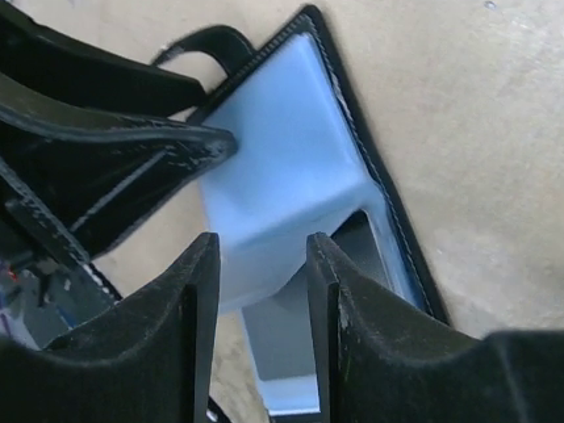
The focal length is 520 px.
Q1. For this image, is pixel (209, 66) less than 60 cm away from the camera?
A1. Yes

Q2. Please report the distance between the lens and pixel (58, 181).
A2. Approximately 18.7 cm

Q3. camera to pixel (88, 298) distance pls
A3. Approximately 38.3 cm

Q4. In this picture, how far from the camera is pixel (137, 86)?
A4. Approximately 22.7 cm

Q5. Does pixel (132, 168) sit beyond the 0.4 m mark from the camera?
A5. No

